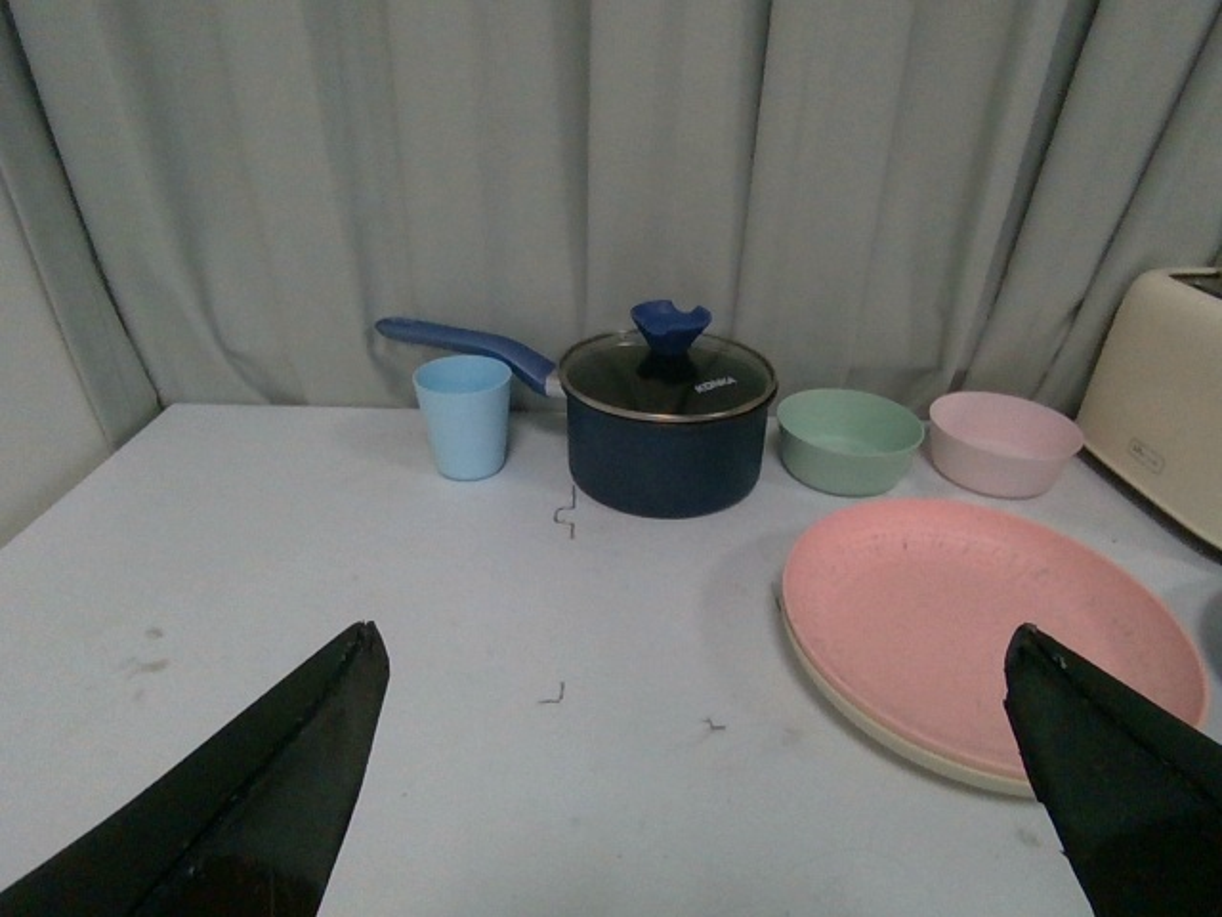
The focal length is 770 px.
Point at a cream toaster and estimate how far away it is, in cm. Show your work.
Location: (1152, 405)
Endpoints: (1149, 272), (1149, 501)
Size in pixels = 501 - 272 = 229 px
True size ≈ 18.3 cm
Distance = focal length * true size / size in pixels = 770 * 18.3 / 229 = 61.5 cm
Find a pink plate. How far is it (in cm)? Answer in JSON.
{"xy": [909, 593], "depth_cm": 49.0}
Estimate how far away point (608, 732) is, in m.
0.404
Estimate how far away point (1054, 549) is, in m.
0.495
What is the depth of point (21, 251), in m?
0.548
